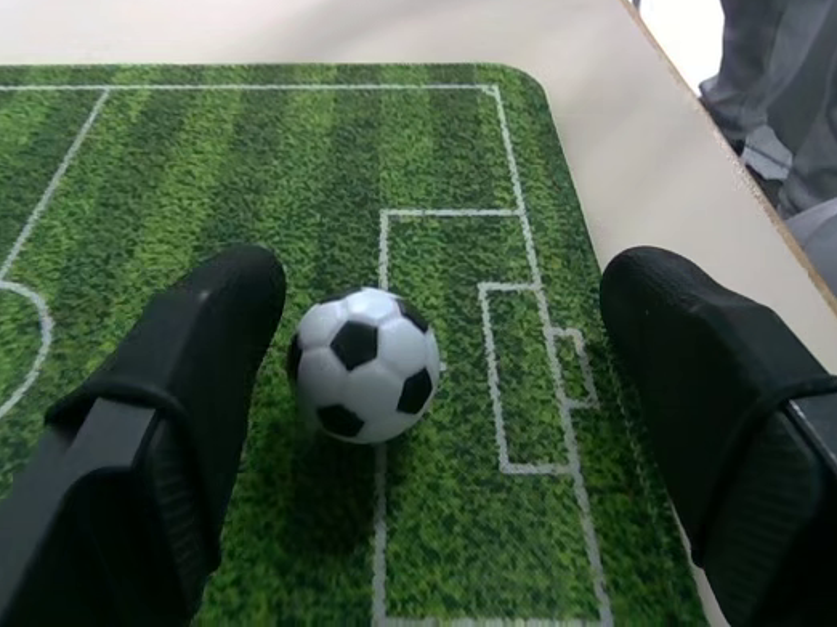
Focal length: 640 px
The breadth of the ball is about 2 cm.
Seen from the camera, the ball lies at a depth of 9 cm.
